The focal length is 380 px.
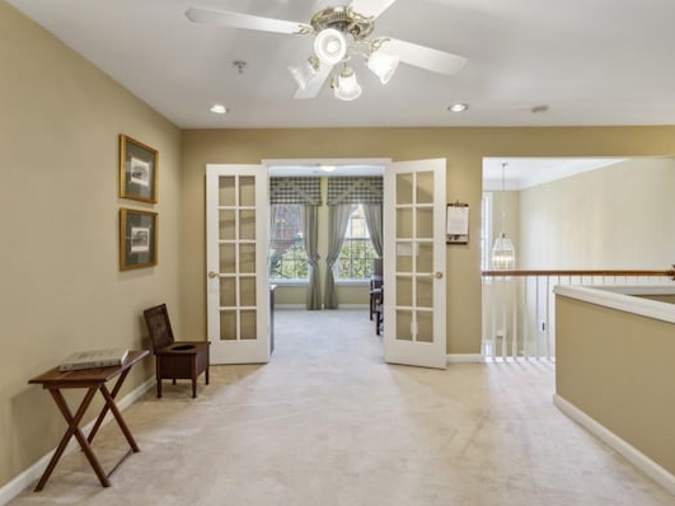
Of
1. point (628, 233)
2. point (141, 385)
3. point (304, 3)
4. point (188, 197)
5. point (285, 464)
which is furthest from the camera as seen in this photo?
point (628, 233)

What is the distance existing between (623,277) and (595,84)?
7.52 feet

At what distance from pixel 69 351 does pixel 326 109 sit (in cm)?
267

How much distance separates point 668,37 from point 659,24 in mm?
207

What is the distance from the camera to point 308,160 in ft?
13.0

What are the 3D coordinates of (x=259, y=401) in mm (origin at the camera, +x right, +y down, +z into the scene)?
(-619, 1175, 3036)

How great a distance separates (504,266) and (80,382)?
5.34 m

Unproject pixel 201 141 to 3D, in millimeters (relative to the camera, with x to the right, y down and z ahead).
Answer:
(-1425, -1163, 3953)

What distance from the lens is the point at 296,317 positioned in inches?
251

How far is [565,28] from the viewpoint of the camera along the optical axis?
6.97 ft

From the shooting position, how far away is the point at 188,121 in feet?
12.1

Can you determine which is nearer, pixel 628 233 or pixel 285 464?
pixel 285 464

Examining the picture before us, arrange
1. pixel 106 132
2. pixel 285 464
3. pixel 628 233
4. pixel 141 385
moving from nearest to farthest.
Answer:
pixel 285 464 < pixel 106 132 < pixel 141 385 < pixel 628 233

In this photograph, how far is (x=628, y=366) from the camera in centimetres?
229

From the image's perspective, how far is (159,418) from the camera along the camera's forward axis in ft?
8.92

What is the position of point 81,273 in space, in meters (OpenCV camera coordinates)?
(-1.64, 0.13, 2.41)

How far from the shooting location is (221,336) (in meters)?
3.92

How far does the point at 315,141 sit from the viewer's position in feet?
13.1

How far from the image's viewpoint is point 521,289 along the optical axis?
283 inches

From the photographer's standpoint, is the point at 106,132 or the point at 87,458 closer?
the point at 87,458

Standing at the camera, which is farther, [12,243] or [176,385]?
[176,385]

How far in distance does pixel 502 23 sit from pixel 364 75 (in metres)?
0.93

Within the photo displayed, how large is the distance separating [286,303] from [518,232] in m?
4.77
